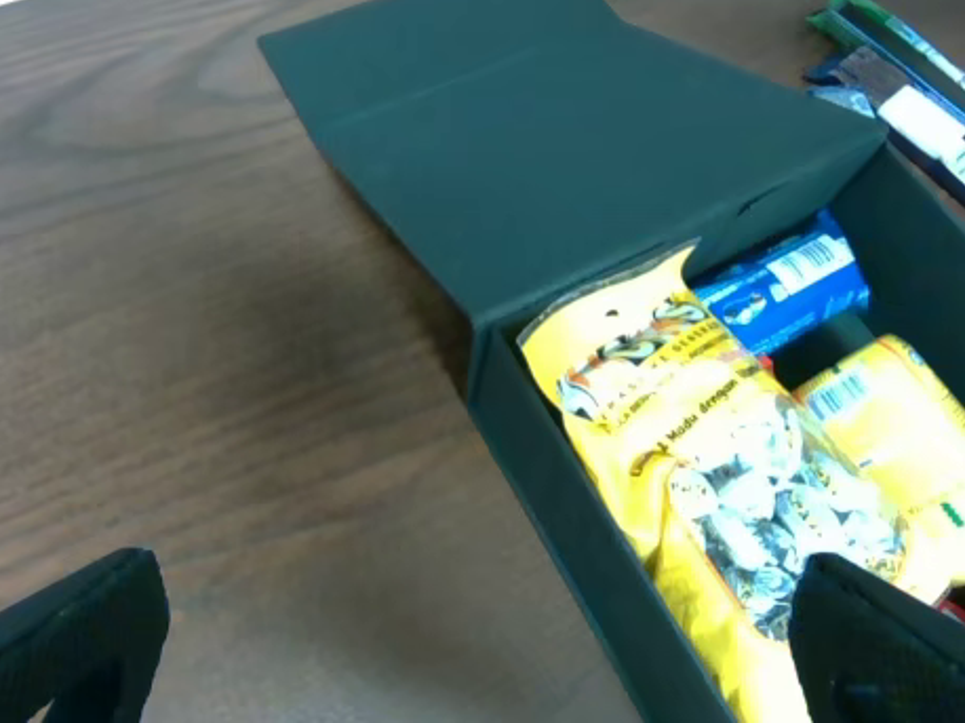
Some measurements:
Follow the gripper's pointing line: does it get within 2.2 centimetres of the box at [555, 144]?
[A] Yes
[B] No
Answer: B
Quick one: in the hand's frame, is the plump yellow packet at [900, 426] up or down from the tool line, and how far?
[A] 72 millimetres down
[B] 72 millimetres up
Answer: A
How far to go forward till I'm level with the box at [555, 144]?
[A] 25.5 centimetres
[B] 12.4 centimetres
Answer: A
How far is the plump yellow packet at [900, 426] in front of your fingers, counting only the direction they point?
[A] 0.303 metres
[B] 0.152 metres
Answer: B
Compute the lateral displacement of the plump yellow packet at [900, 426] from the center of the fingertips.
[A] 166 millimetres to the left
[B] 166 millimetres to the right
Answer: B
